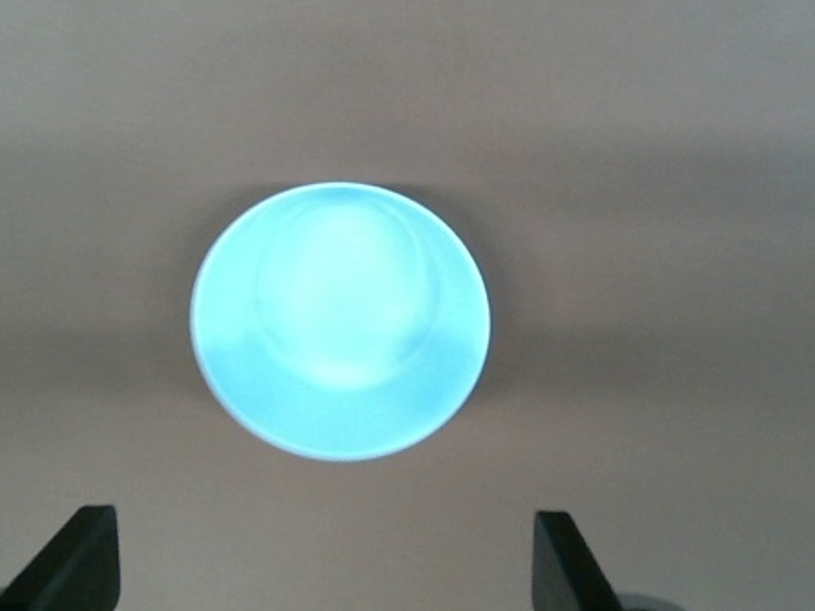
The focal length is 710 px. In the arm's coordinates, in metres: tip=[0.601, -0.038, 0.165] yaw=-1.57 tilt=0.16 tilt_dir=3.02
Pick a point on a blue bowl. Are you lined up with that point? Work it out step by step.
Blue bowl: pixel (340, 318)
Where the gripper would land: (357, 302)
Offset right in the image ≈ -0.008 m
Offset up in the image ≈ -0.008 m
Image right, in the arm's axes = (cos(yaw), sin(yaw)) = (cos(-1.57), sin(-1.57)) = (0.001, -1.000)
Image up, in the arm's axes = (-sin(yaw), cos(yaw)) = (1.000, 0.001)
Move = offset right × image right + offset up × image up = -0.008 × (0.001, -1.000) + (-0.008) × (1.000, 0.001) = (-0.008, 0.008) m
Target = tip + move = (0.601, -0.038) + (-0.008, 0.008) = (0.593, -0.030) m
Distance to move = √((-0.008)² + 0.008²) = 0.011 m
Lined up (within 0.02 m)? 0.011 < 0.02, so yes
